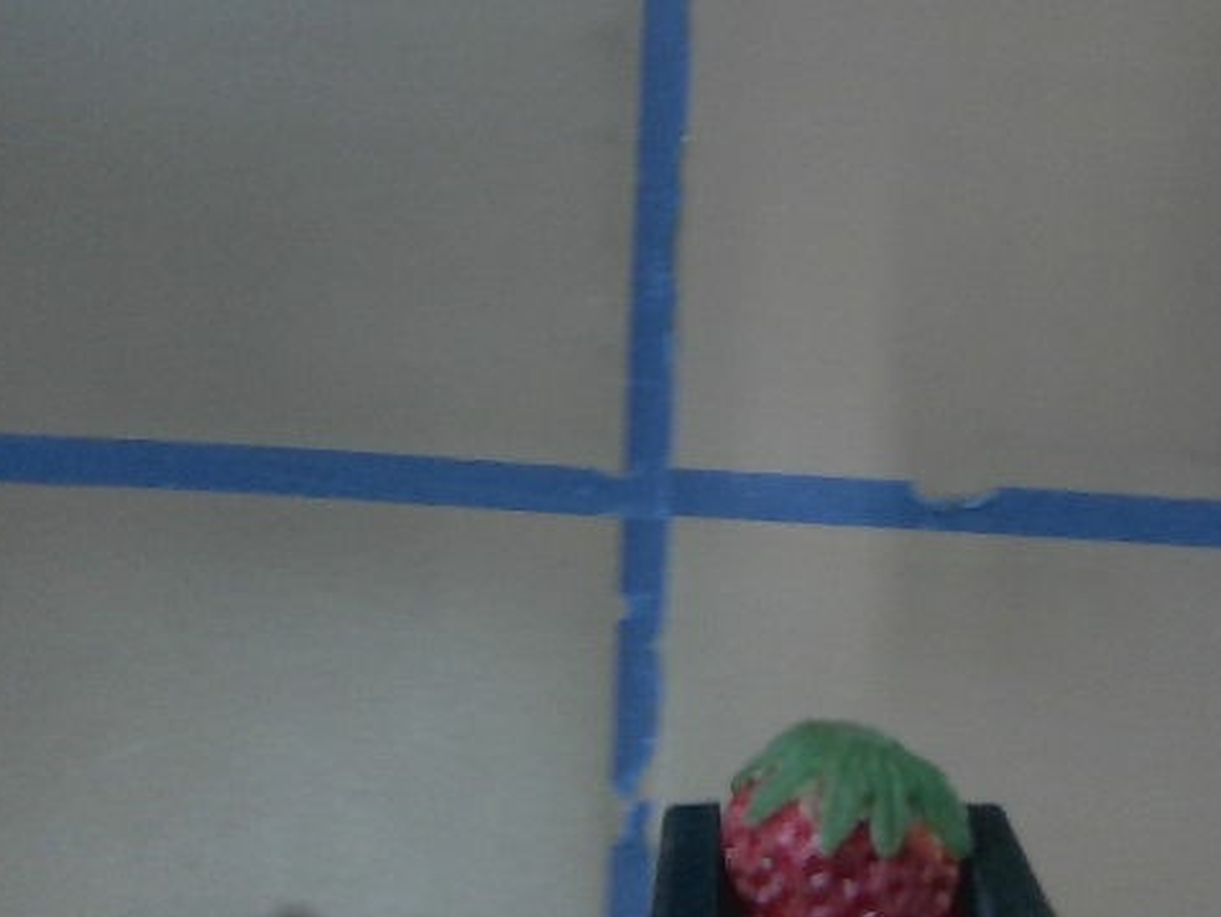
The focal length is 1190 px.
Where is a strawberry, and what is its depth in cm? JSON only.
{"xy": [846, 831], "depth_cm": 12.9}
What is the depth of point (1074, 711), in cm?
24.2
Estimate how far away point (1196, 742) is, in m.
0.242
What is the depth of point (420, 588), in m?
0.241
